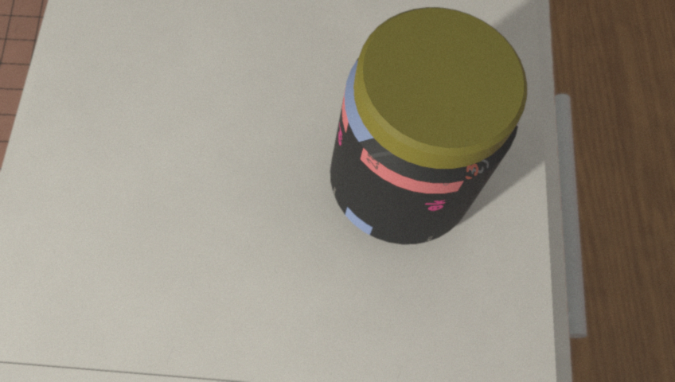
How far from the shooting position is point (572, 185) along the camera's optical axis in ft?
1.455

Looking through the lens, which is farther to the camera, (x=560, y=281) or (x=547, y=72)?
(x=547, y=72)

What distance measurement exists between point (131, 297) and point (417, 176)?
14.0cm

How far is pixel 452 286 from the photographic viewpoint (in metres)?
0.337

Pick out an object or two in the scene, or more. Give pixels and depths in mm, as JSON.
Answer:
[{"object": "jar", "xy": [424, 122], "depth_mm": 260}]

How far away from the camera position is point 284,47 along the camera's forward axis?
380mm

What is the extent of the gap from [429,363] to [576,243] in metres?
0.152

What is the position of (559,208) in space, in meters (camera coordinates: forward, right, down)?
(0.370, 0.112, 0.009)

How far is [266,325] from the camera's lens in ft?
1.056

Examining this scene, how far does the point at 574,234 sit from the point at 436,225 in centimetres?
14.8

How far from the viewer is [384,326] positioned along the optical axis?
1.071 feet

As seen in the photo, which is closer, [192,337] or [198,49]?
[192,337]

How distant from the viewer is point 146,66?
368 millimetres

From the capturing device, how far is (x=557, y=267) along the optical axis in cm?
35.7

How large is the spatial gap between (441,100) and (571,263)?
0.201m

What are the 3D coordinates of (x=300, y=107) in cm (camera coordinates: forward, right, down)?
(36.7, -1.9, -4.2)

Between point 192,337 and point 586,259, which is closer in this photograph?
point 192,337

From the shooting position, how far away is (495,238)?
34.8 cm
